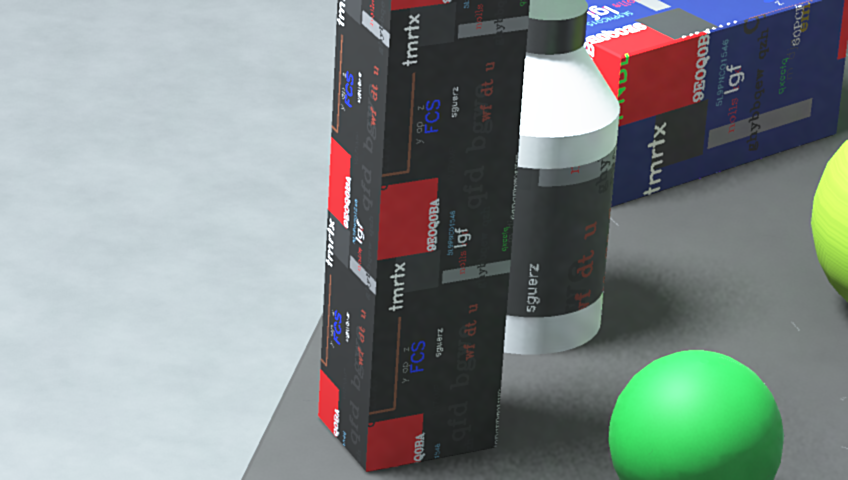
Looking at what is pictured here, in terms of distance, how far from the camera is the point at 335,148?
3.506 ft

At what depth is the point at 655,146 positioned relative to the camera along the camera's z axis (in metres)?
1.28

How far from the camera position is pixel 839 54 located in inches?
52.51

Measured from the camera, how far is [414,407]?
3.552 ft

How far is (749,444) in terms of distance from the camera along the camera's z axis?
3.405 feet

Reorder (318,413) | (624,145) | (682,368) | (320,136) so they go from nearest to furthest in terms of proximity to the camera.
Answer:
(682,368)
(318,413)
(624,145)
(320,136)

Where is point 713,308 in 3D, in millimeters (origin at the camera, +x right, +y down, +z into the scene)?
(107, 25, 1207)

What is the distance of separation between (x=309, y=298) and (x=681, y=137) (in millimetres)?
1482

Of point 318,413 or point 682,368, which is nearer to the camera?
point 682,368

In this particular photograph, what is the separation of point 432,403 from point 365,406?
0.92 inches

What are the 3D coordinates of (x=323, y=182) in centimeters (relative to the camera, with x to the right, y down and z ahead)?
(-9.1, -5.2, 296.0)

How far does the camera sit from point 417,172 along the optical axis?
104.3cm

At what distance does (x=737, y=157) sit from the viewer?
4.319 feet

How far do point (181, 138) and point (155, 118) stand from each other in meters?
0.05

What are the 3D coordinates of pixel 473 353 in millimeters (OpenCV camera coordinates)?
(16, 38, 1084)

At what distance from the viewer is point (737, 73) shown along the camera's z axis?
1.30 meters

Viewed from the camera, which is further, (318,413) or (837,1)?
(837,1)

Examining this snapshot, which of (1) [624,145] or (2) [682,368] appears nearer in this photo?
(2) [682,368]

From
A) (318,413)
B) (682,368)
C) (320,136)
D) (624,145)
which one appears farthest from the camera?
(320,136)

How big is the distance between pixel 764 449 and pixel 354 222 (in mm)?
151

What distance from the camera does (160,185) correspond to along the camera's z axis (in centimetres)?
293.6

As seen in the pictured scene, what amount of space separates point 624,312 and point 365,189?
0.593ft

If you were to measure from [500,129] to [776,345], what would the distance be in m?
0.18
